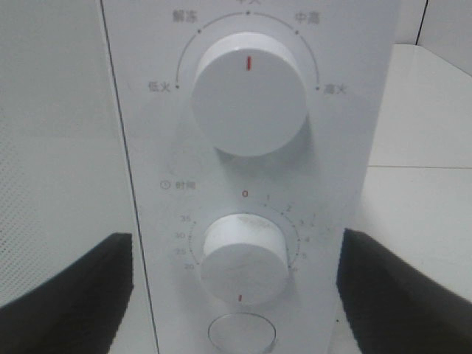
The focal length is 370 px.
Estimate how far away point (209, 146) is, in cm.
14.0
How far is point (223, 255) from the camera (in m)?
0.14
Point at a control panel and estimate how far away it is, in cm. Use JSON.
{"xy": [251, 178], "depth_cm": 14.6}
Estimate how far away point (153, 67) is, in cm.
12.6
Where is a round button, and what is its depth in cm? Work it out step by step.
Pixel: (243, 333)
Edges: (208, 332), (275, 332)
Apparent span = 275 − 208 = 67 px
Physical span ≈ 3.5 cm
Distance from the camera = focal length × physical span / apparent span = 370 × 3.5 / 67 = 19.3 cm
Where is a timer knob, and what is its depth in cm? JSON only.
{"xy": [244, 258], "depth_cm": 14.5}
